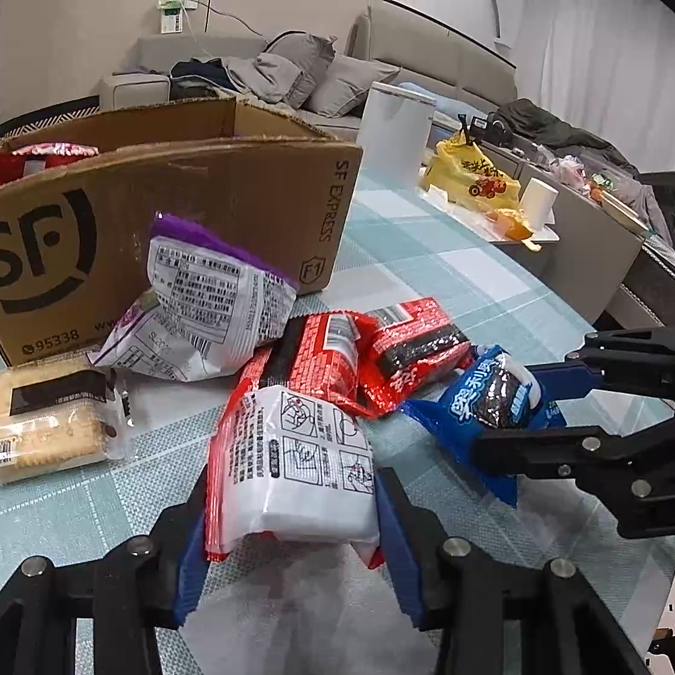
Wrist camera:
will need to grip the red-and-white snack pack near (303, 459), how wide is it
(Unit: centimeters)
4.8
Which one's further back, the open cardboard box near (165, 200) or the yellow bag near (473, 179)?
yellow bag
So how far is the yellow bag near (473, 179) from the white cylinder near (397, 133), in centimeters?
30.3
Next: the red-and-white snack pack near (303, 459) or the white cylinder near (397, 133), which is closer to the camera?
red-and-white snack pack
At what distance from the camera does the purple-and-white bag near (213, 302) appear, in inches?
7.4
